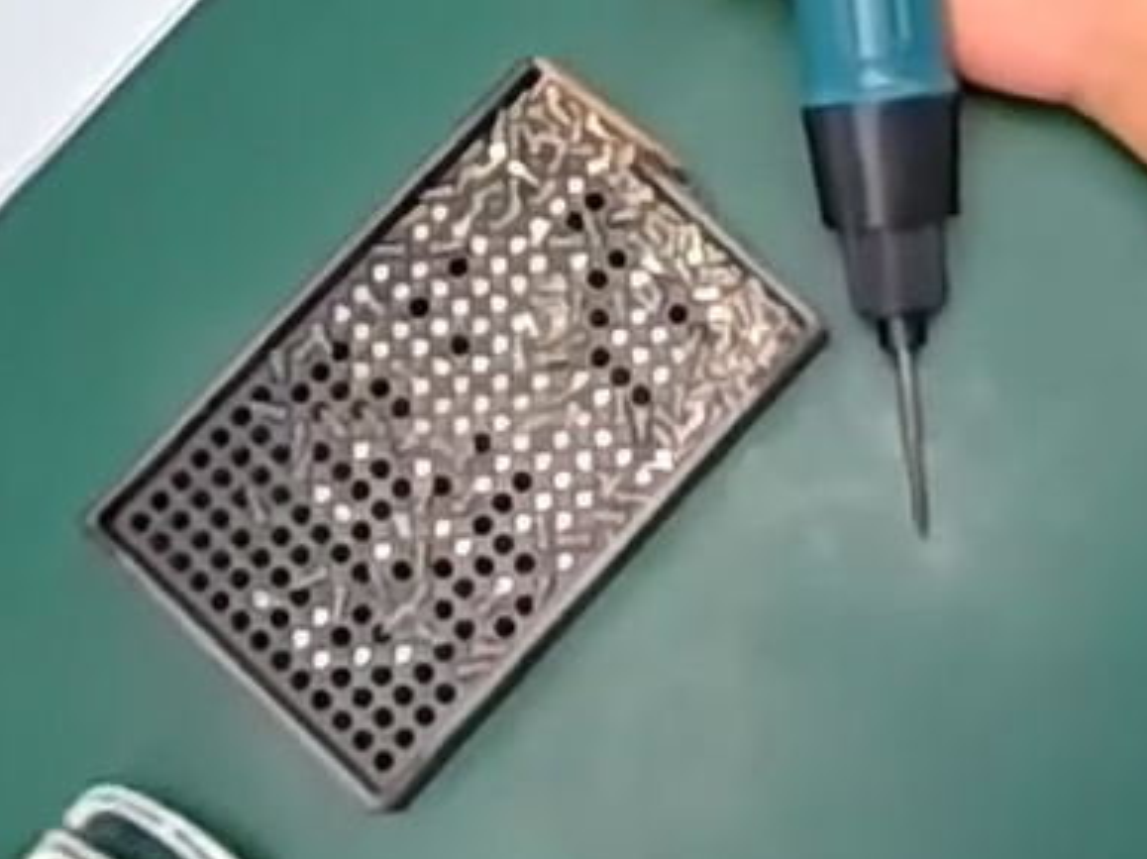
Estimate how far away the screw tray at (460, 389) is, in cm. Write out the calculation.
Edges: (689, 178), (226, 667)
Physical span: about 14.9 cm
Span in pixels = sqrt((689 - 226)^2 + (667 - 178)^2) = 673 px
Focal length: about 2090 px
Distance from the camera = focal length * physical span / span in pixels = 2090 * 14.9 / 673 = 46.3 cm
